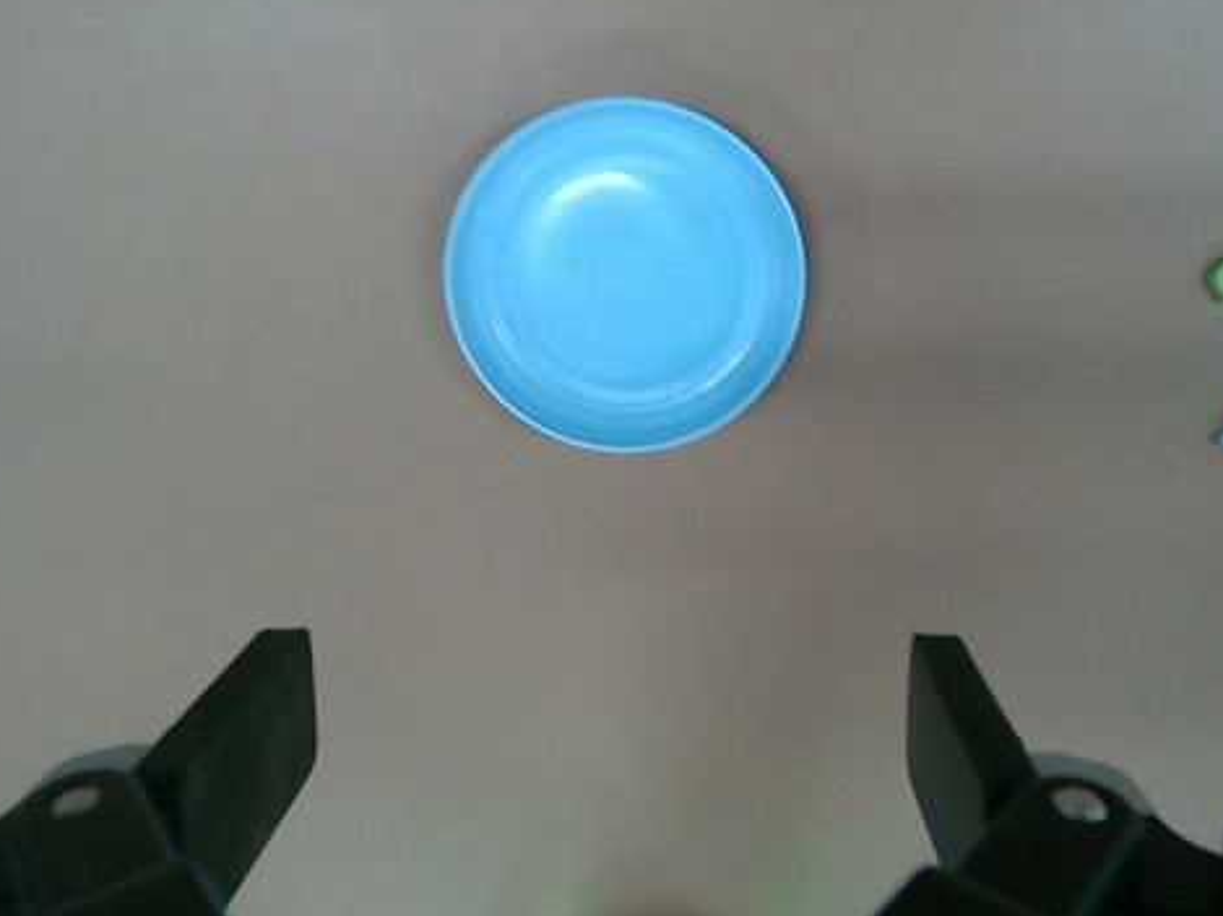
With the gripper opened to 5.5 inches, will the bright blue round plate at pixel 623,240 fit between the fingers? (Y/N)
N
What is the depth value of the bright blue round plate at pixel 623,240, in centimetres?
Estimated at 57.7 centimetres.
